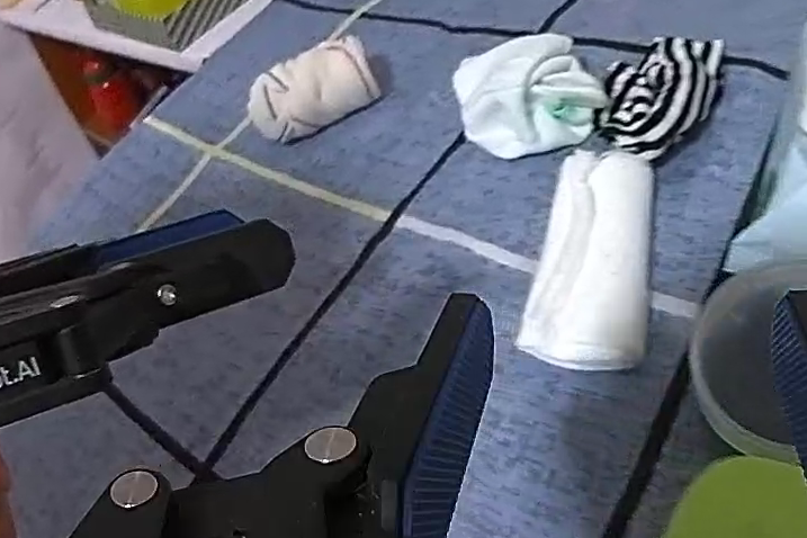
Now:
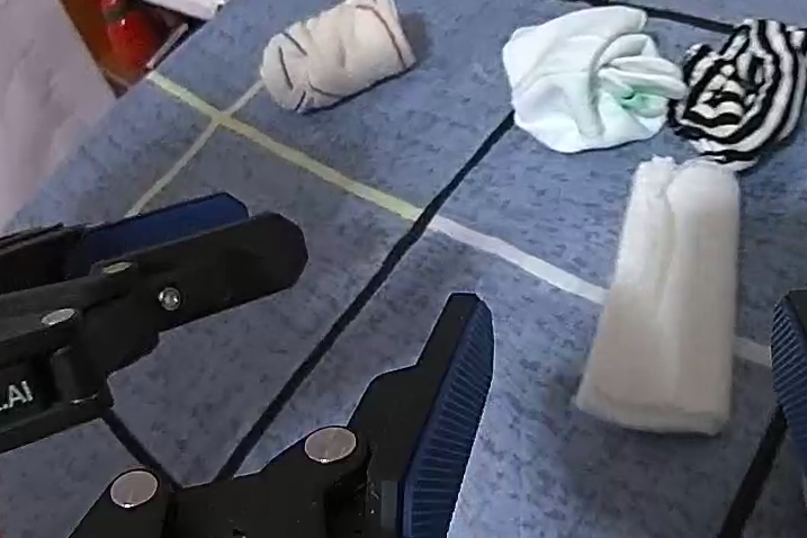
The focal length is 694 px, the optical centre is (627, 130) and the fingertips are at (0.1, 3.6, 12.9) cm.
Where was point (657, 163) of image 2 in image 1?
[580, 156]
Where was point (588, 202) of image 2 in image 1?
[527, 195]
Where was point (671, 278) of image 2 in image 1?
[594, 248]
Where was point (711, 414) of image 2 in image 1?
[631, 354]
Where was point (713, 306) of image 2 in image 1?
[630, 269]
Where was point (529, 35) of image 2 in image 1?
[474, 62]
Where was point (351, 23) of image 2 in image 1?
[325, 62]
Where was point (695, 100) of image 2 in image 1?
[616, 108]
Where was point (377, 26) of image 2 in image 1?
[347, 63]
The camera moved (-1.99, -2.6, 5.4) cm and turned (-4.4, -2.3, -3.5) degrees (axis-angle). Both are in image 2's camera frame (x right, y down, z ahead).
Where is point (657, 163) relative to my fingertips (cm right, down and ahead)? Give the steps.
Same point in image 1: (580, 156)
Lens distortion: small
Corrected for the turn = (580, 156) rotated by (4.4, 2.3, 3.5) degrees = (608, 101)
Shift in y = 101 - 163 = -62 px
Pixels from centre = 101 - 130 = -29 px
Depth = (focal length * move down - pixels from centre * move ahead) / shift = (694 * (-2.6) - (-29) * 5.4) / (-62) = (-1804.4 - (-156.6)) / (-62) = -1647.8 / (-62) = 26.6 cm
Right of the camera = (x - centre x) * depth / focal length = (657 - 627) * 26.6 / 694 = 1.1 cm
Down from the camera = (y - centre y) * depth / focal length = (163 - 130) * 26.6 / 694 = 1.3 cm
From the fingertips = (right, down, depth) - fingertips = (1.1, 1.3, 26.6) - (0.1, 3.6, 12.9) = (1.0, -2.3, 13.7) cm
Would closing now pinch that exact spot? no
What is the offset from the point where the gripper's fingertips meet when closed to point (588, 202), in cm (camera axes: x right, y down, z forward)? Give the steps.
Same point in image 1: (527, 195)
Lens distortion: small
Corrected for the turn = (527, 195) rotated by (4.4, 2.3, 3.5) degrees = (553, 136)
Shift in y = 136 - 202 = -66 px
Pixels from centre = 136 - 130 = 6 px
Depth = (focal length * move down - pixels from centre * move ahead) / shift = (694 * (-2.6) - 6 * 5.4) / (-66) = (-1804.4 - 32.4) / (-66) = -1836.8 / (-66) = 27.8 cm
Right of the camera = (x - centre x) * depth / focal length = (588 - 627) * 27.8 / 694 = -1.6 cm
Down from the camera = (y - centre y) * depth / focal length = (202 - 130) * 27.8 / 694 = 2.9 cm
From the fingertips = (right, down, depth) - fingertips = (-1.6, 2.9, 27.8) - (0.1, 3.6, 12.9) = (-1.7, -0.7, 14.9) cm
Would closing now pinch that exact spot? no
